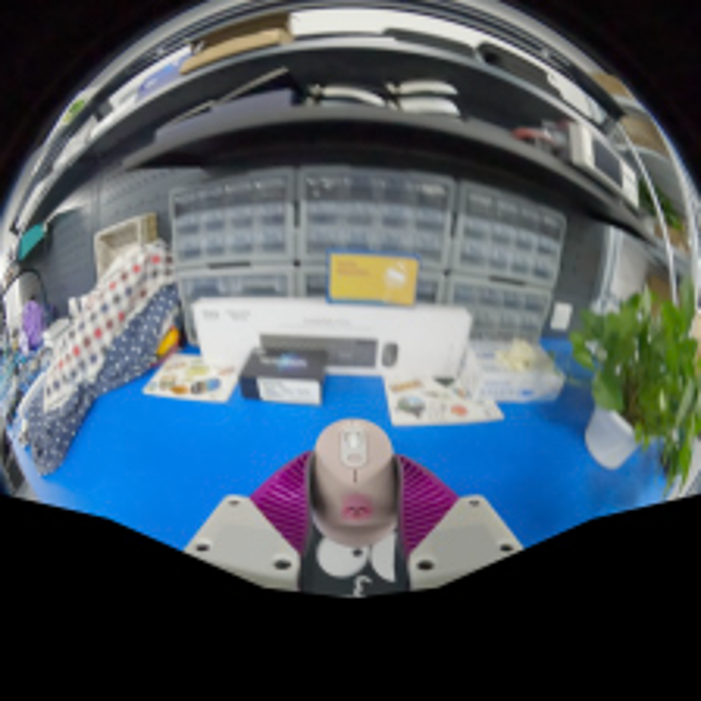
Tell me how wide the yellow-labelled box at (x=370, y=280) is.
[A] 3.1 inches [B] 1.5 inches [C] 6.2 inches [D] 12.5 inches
[A]
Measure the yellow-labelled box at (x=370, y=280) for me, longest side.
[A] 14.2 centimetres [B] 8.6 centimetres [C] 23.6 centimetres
[A]
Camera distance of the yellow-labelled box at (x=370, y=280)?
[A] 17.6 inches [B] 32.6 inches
[A]
